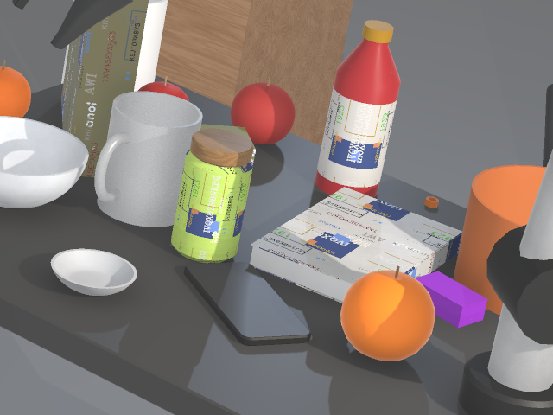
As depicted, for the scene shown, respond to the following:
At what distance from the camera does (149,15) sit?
2.631m

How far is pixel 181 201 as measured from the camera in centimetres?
232.6

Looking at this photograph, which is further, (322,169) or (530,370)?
(322,169)

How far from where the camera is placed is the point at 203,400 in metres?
2.097

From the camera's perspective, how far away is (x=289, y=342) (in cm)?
221.3

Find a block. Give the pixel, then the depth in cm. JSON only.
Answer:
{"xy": [454, 300], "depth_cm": 230.7}

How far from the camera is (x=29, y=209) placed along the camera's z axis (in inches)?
93.58

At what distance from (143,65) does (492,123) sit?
2571 mm

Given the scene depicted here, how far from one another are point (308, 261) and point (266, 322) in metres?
0.119

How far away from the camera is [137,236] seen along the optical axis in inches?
93.10

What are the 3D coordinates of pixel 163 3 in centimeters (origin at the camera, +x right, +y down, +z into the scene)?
(-12.0, -21.8, 263.9)

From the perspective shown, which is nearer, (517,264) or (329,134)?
(517,264)

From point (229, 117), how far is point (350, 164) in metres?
0.214

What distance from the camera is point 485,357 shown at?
85.83 inches

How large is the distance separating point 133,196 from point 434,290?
0.303 meters

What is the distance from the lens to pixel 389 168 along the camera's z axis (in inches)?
190.32

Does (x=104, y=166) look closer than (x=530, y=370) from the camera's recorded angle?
No

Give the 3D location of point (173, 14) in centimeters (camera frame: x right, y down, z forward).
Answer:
(-18.9, -35.3, 452.3)

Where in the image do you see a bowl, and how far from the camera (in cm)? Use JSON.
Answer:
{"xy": [93, 271], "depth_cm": 226.9}
